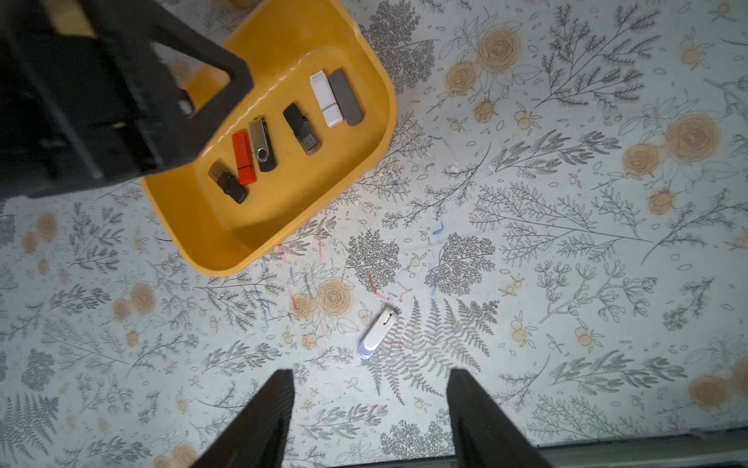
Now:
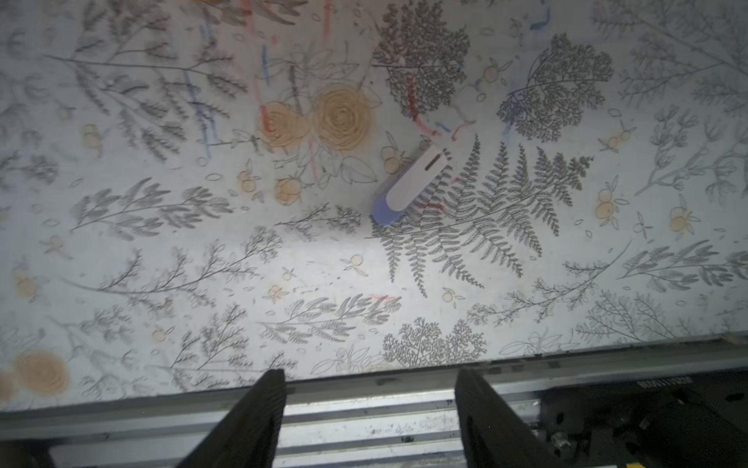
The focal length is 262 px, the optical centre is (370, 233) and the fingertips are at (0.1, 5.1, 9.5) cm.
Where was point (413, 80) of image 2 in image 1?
[370, 272]
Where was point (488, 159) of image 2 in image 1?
[425, 310]
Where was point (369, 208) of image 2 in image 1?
[356, 347]
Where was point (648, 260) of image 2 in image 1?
[570, 369]
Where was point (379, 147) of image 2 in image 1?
[357, 311]
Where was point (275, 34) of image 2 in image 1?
[295, 261]
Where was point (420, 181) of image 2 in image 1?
[382, 329]
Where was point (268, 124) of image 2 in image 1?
[296, 305]
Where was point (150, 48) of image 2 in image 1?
[239, 276]
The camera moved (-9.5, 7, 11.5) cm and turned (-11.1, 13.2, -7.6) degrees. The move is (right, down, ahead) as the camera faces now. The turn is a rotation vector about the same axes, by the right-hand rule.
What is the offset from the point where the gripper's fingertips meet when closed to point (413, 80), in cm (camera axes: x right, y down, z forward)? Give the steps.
In image 1: (370, 272)
Lens distortion: small, but non-square pixels can throw off triangulation
Estimated depth: about 16.7 cm
Right of the camera: about 2.7 cm
Down from the camera: about -9.1 cm
From the fingertips = (right, down, depth) - fingertips = (2.7, -9.1, 16.7) - (0.1, 5.1, 9.5) = (2.6, -14.2, 7.2) cm
Between the fingers? no
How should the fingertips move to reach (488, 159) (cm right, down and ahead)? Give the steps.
In image 1: (425, 310)
Lens distortion: small
Without the rotation = (425, 310) rotated by (11.1, -13.2, 7.6) degrees = (356, 259)
Disparity in x = 356 - 488 = -132 px
Pixels from centre = 356 - 370 = -14 px
Depth = (focal length * move right - pixels from centre * move ahead) / disparity = (262 * (-9.5) - (-14) * 11.5) / (-132) = (-2489 - (-161)) / (-132) = -2328 / (-132) = 17.6 cm
Right of the camera: about 8.0 cm
Down from the camera: about -4.7 cm
From the fingertips = (right, down, depth) - fingertips = (8.0, -4.7, 17.6) - (0.1, 5.1, 9.5) = (7.9, -9.8, 8.1) cm
Between the fingers? no
